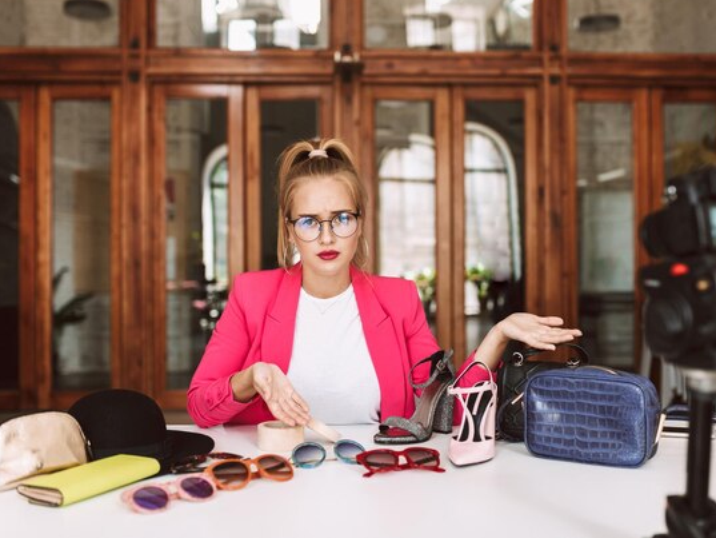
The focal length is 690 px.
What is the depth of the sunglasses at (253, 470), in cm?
115.7
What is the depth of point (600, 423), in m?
1.265
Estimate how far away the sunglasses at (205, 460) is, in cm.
124.8
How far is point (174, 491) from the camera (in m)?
1.058
